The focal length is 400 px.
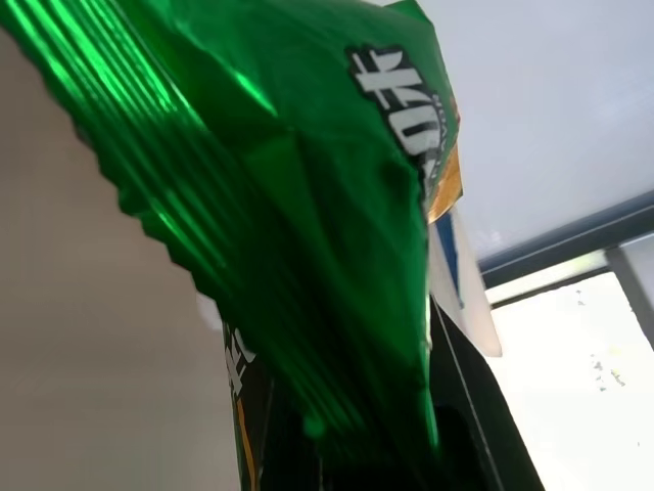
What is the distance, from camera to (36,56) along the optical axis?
0.05m

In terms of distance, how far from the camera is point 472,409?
63mm

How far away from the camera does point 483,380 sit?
67 millimetres

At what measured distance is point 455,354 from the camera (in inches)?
2.75
